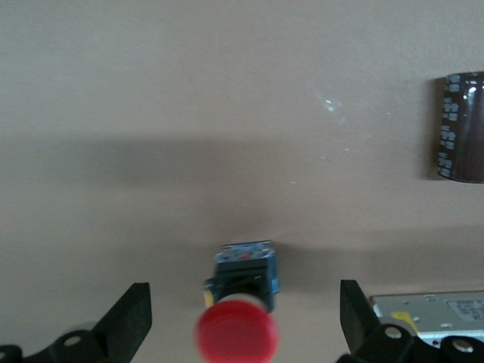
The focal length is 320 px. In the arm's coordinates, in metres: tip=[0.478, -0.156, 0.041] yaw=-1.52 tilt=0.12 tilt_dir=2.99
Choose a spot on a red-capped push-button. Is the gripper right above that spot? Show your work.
Red-capped push-button: at (238, 313)
Spot straight below the gripper: (247, 288)
Error right in the image ≈ -0.002 m
Error up in the image ≈ 0.001 m
Image right, in the arm's axes = (cos(yaw), sin(yaw)) = (cos(-1.52), sin(-1.52)) = (0.051, -0.999)
Image up, in the arm's axes = (-sin(yaw), cos(yaw)) = (0.999, 0.051)
Move = error right · image right + error up · image up = -0.002 · (0.051, -0.999) + 0.001 · (0.999, 0.051) = (0.001, 0.002) m
Goal = tip + move = (0.478, -0.156) + (0.001, 0.002) = (0.479, -0.154) m
Distance to move = √(0.001² + 0.002²) = 0.002 m
Lined up (within 0.02 m)? 0.002 < 0.02, so yes
